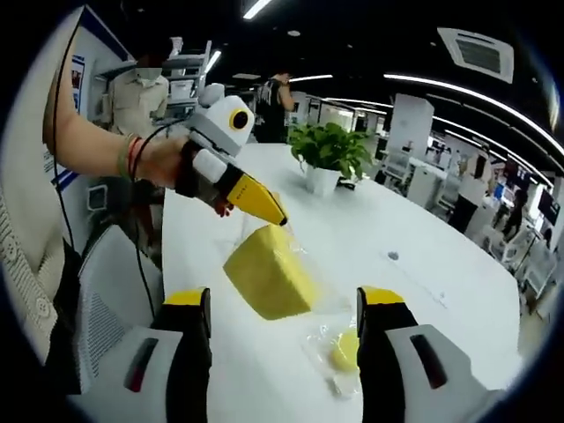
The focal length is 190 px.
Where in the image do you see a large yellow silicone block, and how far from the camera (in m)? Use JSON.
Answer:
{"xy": [269, 275], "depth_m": 0.156}

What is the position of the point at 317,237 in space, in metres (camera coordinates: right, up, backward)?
(0.105, -0.087, -0.559)

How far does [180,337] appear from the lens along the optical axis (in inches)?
2.16

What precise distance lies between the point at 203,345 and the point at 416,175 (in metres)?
3.307

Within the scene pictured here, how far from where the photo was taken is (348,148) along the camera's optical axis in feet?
2.280

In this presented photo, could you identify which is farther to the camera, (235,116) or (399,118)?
(399,118)

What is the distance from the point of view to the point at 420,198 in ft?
7.970

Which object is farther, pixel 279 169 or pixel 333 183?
pixel 279 169

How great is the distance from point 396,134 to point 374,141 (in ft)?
2.554

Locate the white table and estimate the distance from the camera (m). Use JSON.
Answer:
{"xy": [423, 265], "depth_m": 0.454}

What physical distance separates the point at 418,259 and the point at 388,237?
0.142 meters

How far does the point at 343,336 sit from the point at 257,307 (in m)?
0.192

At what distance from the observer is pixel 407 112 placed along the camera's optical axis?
3845 mm

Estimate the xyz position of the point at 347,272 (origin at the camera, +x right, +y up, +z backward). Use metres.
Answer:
(0.164, -0.162, -0.435)

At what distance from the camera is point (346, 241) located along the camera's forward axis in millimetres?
550

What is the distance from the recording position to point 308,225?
24.19 inches

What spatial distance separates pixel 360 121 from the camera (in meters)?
4.991

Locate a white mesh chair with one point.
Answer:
(106,292)

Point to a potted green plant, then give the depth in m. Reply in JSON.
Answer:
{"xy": [323, 154], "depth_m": 0.665}

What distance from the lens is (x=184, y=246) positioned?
456 millimetres

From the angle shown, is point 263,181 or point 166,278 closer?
point 166,278
